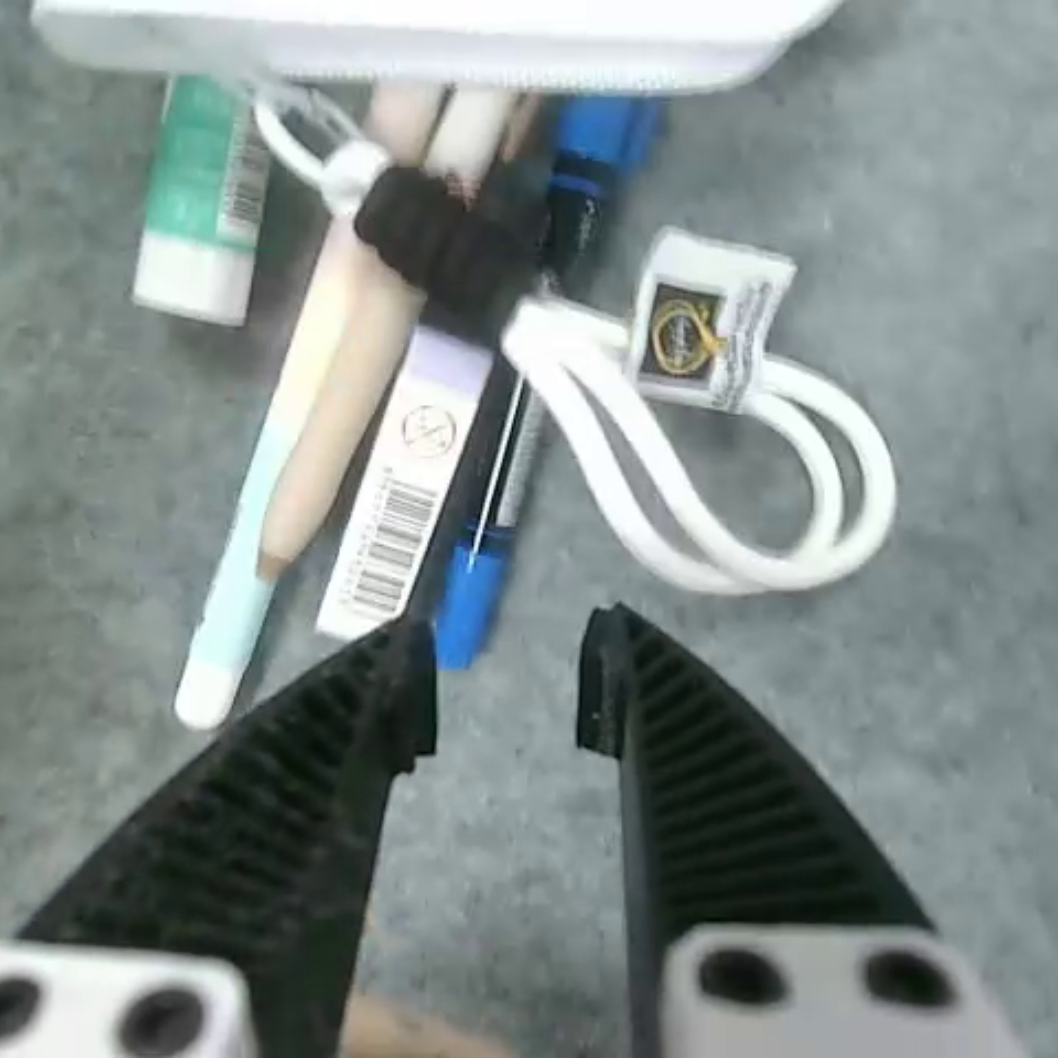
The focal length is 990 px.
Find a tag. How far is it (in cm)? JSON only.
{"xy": [708, 296], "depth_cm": 16.6}
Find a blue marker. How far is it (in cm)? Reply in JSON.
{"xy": [607, 133], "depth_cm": 17.3}
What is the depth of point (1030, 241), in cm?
19.6
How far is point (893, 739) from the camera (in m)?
0.216
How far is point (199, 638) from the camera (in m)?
0.198
